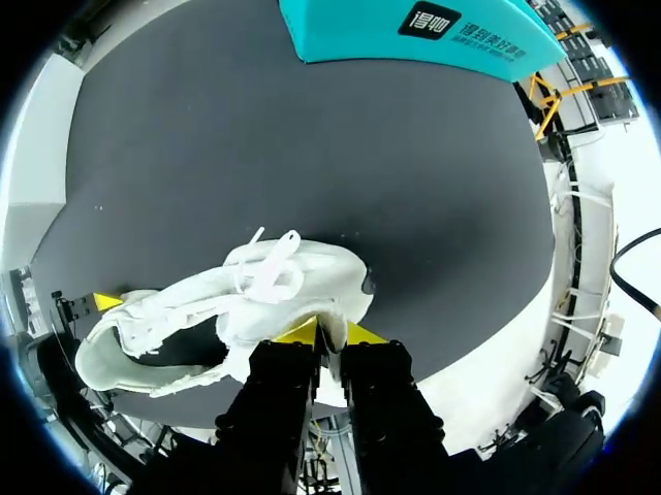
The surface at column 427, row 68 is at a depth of 19.3 cm.
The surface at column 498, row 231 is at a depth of 22.7 cm.
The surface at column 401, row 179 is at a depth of 20.1 cm.
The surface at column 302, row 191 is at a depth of 19.0 cm.
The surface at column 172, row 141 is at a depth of 16.5 cm.
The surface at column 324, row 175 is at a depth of 19.1 cm.
